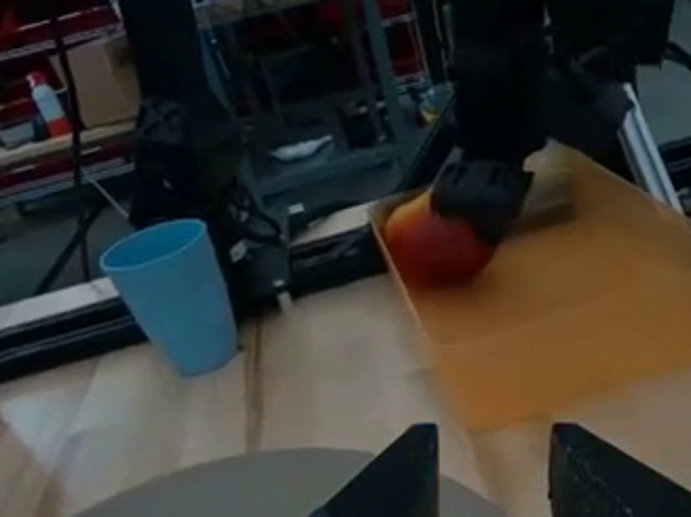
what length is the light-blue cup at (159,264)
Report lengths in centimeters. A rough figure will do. 12 centimeters.
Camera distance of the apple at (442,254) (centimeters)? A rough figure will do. 52 centimeters.
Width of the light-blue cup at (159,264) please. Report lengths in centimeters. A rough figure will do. 7 centimeters.
